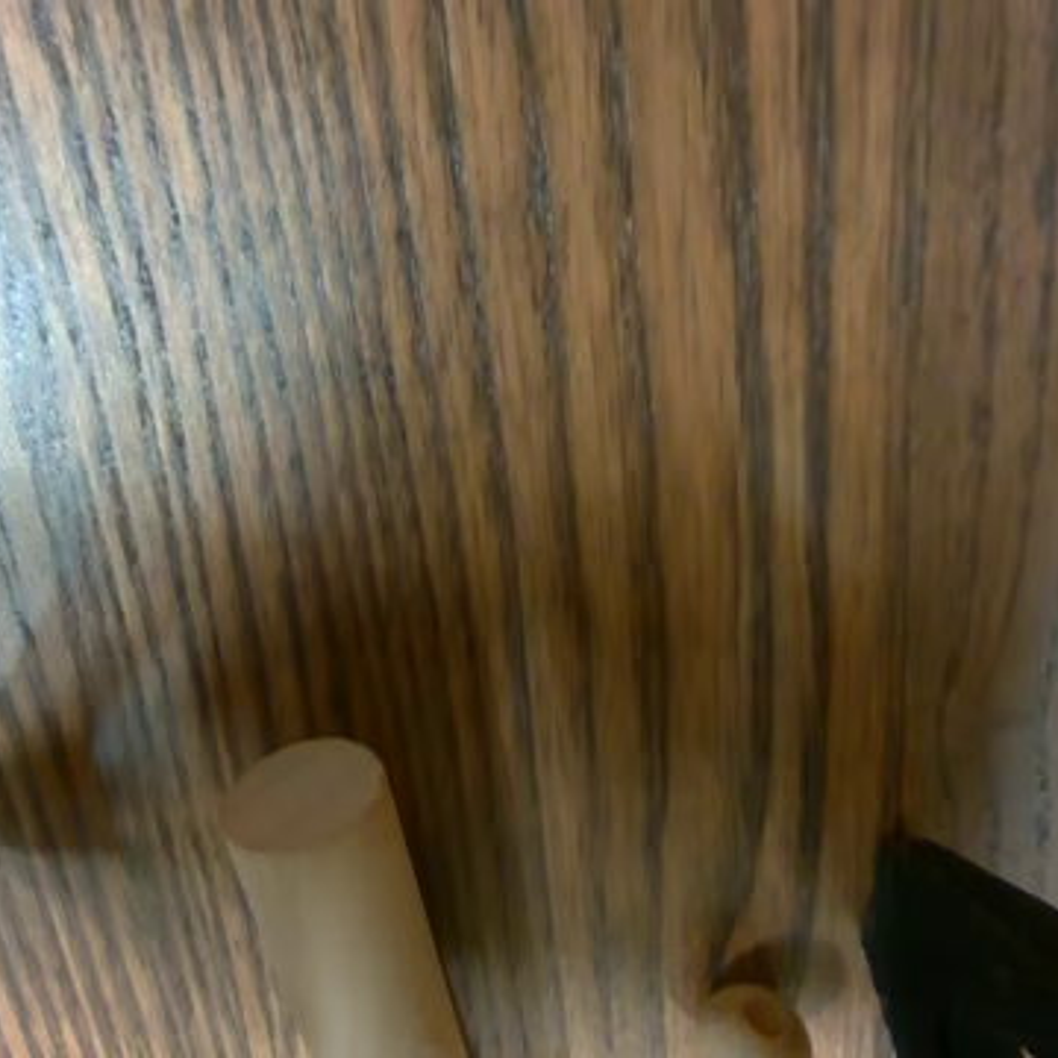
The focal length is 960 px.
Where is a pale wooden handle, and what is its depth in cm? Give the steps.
Position in the image: (310, 818)
Edges: (260, 935), (415, 889)
Span in the image = √((415 − 260)² + (935 − 889)²) = 162 px
Actual span ≈ 1.4 cm
Depth = focal length × actual span ÷ span in the image = 960 × 1.4 ÷ 162 = 8.3 cm
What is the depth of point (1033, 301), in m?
0.076
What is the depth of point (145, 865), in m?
0.103
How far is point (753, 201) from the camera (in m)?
0.075
